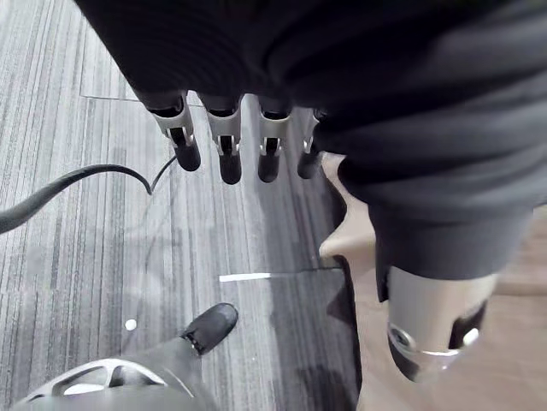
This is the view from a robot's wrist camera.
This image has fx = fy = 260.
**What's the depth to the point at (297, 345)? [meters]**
Estimated at 0.587 meters.

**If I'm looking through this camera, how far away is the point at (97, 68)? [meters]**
The depth is 0.687 meters.

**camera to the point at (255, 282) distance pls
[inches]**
Around 24.2 inches.

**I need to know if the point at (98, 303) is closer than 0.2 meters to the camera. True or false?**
false

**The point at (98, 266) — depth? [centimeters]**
Close to 55.4 centimeters.

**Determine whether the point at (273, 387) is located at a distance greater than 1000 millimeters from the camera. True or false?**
false

